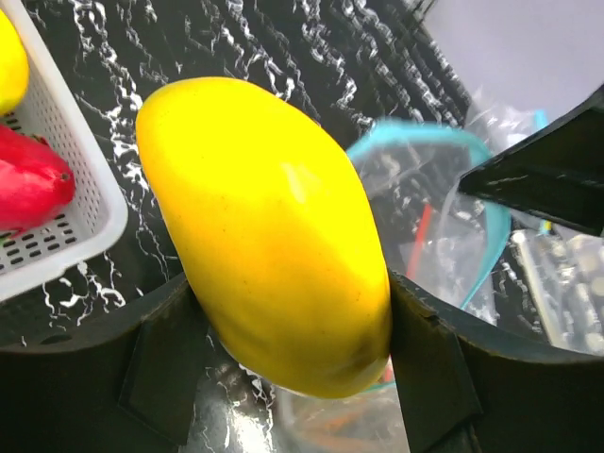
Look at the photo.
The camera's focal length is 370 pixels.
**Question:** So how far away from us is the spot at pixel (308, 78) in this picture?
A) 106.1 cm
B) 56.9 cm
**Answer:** B

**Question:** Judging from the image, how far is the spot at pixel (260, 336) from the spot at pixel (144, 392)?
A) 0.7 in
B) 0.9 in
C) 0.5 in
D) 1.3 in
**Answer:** D

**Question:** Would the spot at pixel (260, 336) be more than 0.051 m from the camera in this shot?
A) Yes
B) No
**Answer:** A

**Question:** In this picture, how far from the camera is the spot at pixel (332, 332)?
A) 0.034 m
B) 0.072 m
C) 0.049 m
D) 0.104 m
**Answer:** D

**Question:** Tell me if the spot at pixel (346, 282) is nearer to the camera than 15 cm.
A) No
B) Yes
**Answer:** B

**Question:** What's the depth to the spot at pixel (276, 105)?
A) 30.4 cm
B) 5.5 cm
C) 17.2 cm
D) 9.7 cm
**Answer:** D

